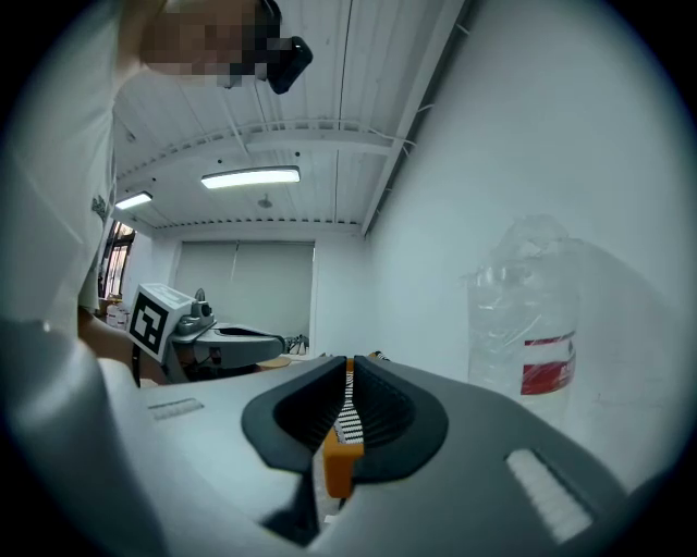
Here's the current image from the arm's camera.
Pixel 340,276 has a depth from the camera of 2.832 m.
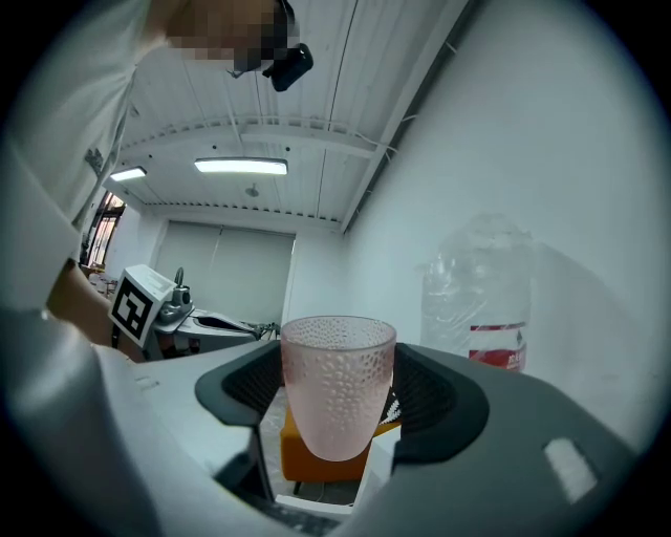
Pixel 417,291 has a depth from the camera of 0.842 m.
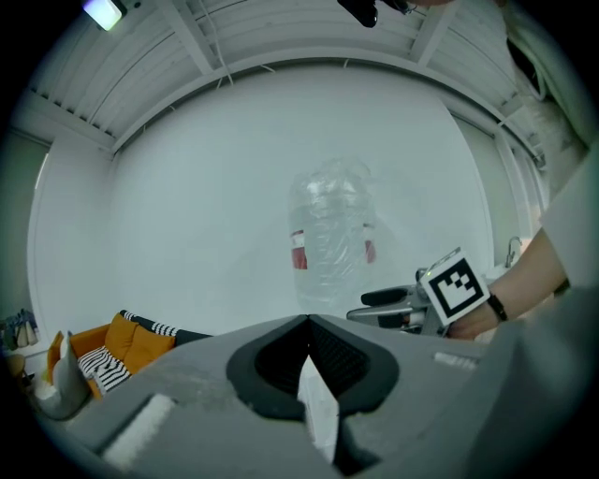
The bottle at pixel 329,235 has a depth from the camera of 0.326 m.
